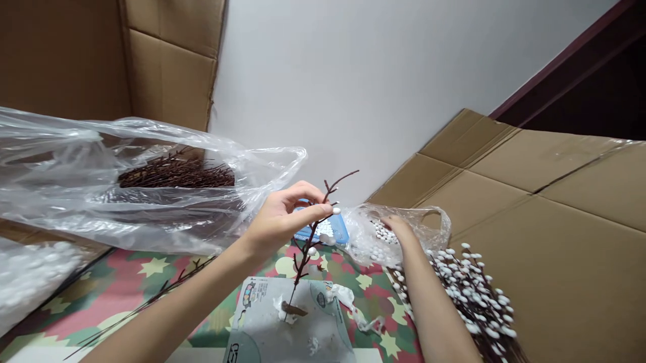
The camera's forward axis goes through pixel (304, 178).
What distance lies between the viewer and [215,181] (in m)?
0.41

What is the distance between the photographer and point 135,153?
35.6 centimetres

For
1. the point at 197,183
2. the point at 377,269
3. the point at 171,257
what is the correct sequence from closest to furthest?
the point at 171,257 → the point at 197,183 → the point at 377,269

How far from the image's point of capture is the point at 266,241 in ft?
0.46

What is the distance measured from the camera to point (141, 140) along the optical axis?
0.38m

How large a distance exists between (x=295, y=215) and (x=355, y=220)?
468 millimetres

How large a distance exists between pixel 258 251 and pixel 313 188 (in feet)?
0.32

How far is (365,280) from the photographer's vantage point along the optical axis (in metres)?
0.41

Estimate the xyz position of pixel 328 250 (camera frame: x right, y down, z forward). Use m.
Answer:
(0.071, 0.278, 0.458)

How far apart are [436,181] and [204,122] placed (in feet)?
2.53

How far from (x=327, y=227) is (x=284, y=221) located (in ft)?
1.45

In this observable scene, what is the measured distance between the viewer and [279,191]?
17.5cm

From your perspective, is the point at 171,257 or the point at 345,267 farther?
the point at 345,267

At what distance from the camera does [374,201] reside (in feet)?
1.99

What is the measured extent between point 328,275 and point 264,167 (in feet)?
1.29

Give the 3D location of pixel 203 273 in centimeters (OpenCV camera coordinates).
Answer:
(-9.7, 12.3, 15.3)

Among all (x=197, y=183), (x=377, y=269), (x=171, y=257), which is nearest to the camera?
(x=171, y=257)

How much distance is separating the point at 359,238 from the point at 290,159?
1.241ft

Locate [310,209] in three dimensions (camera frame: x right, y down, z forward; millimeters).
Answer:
(6, 38, 144)

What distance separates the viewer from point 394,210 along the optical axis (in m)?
0.59

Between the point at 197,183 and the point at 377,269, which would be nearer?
the point at 197,183

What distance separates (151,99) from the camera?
36.9cm
